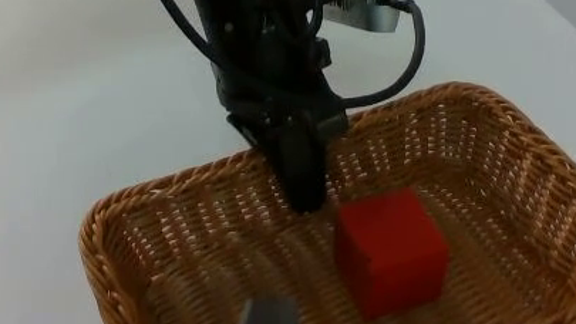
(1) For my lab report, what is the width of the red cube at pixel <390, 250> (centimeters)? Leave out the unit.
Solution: 6.7
